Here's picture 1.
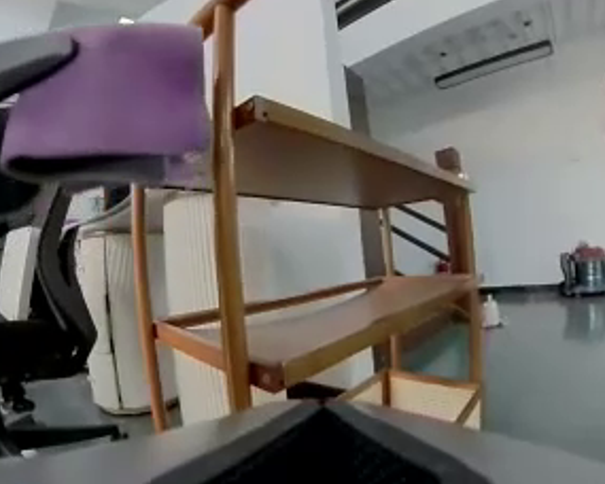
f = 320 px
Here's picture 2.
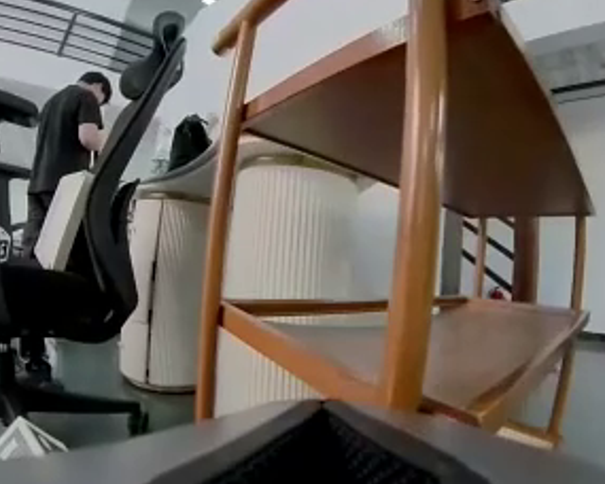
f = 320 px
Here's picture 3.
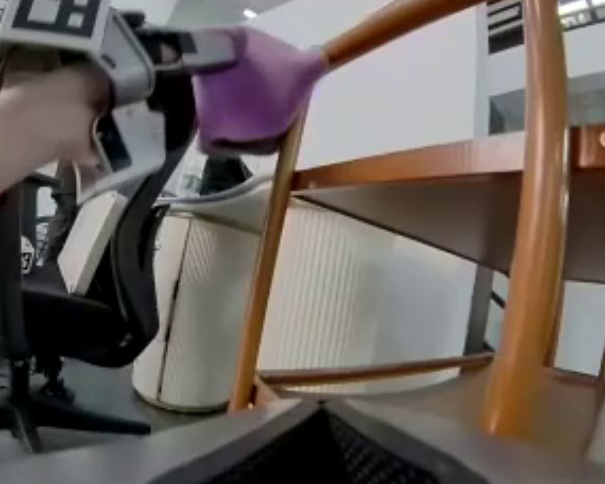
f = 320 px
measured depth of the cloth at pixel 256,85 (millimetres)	286
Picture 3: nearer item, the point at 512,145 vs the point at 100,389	point at 512,145
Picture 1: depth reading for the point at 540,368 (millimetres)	1046
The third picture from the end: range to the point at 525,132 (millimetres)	2696
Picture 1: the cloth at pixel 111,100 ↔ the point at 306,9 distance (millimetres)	1257
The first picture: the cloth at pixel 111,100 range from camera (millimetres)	177
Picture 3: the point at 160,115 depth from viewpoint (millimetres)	223
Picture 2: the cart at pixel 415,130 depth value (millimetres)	129
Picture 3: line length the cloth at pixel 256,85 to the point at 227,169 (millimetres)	717
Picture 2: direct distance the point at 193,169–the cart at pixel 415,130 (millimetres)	753
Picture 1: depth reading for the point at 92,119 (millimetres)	170
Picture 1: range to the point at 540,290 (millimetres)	2663
